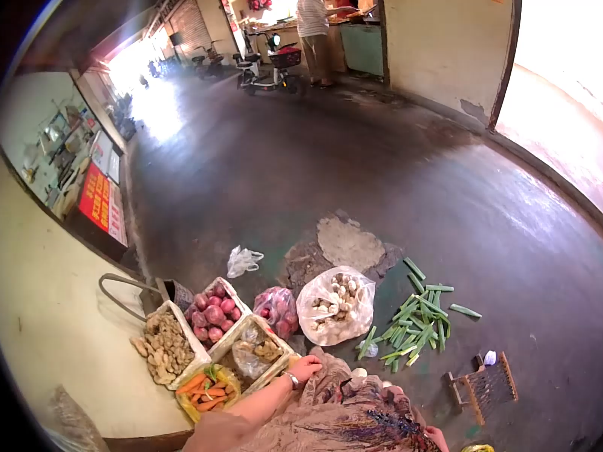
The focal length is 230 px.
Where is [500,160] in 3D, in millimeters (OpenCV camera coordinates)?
(1666, -573, 1371)

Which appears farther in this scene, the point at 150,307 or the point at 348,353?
the point at 150,307

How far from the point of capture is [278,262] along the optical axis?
1518mm

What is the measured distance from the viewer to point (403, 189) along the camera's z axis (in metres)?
1.555

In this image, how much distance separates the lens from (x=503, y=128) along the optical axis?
4.393 feet

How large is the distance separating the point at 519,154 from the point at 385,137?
51.16 inches

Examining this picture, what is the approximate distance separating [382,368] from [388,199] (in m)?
1.111

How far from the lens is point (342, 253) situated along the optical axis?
55.96 inches

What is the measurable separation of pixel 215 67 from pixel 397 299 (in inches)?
219.95

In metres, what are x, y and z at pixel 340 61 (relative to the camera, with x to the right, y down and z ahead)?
(0.390, -1.948, 2.198)

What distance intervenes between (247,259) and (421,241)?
1152mm

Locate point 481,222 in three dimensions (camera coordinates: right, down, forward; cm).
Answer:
(121.4, -2.3, 123.2)

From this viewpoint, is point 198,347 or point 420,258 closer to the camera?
point 198,347

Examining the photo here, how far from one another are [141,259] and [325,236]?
1.696 meters

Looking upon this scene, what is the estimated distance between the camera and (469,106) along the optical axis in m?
1.463

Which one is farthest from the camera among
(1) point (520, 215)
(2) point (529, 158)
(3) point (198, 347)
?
(2) point (529, 158)

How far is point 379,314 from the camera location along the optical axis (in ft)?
3.798

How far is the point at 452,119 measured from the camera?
162.1cm

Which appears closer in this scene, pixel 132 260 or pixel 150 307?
pixel 150 307

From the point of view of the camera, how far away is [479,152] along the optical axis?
4.805 feet

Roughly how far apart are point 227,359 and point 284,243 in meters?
0.848

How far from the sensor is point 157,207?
2051 millimetres

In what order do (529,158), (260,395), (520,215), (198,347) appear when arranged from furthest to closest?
1. (529,158)
2. (520,215)
3. (198,347)
4. (260,395)
